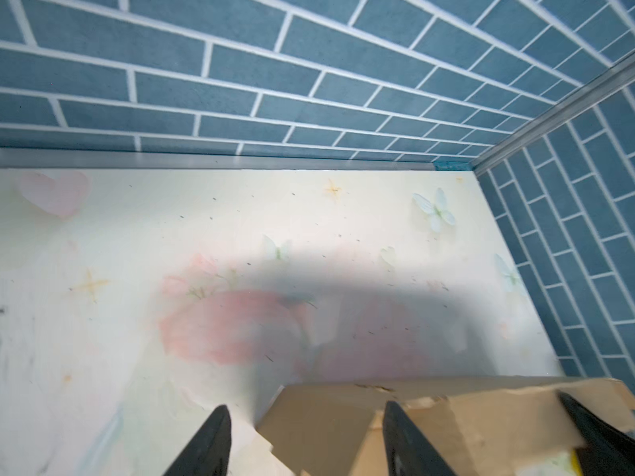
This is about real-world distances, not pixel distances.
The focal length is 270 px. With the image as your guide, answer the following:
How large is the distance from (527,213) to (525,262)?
114mm

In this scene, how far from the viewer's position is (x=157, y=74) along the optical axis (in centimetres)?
25.6

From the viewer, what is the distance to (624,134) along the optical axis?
1.830 feet

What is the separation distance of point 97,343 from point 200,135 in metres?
0.243

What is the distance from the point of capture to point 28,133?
26.1 cm

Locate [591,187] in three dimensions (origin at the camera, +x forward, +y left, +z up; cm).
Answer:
(59.5, -56.7, 9.6)

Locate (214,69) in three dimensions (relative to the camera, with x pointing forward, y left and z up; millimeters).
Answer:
(271, 102, 153)

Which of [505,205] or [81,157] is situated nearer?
[81,157]

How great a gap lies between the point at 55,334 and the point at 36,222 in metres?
0.100

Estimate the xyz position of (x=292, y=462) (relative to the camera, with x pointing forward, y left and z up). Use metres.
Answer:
(0.182, 0.018, -0.153)

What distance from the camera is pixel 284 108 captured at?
350 millimetres

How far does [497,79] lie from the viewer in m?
0.450

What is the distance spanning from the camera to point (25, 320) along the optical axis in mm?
208

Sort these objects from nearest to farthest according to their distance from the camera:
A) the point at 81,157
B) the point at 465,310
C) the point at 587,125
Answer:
the point at 81,157 → the point at 465,310 → the point at 587,125

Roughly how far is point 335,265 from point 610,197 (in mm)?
603

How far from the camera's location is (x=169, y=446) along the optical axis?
222mm

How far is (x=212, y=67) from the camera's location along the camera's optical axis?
0.883ft

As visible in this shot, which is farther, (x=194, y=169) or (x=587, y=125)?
(x=587, y=125)

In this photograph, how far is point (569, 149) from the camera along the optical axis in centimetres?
62.0

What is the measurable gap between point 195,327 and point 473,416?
0.256 metres

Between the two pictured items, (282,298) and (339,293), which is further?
(339,293)

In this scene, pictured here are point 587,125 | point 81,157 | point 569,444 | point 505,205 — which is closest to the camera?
point 569,444

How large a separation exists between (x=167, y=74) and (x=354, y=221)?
0.968ft
